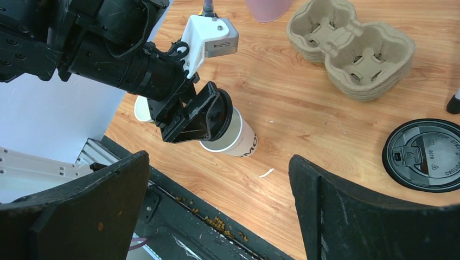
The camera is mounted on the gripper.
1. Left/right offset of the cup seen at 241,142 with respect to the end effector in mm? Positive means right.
30
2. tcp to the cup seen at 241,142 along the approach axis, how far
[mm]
160
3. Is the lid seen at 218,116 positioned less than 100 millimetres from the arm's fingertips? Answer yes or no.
no
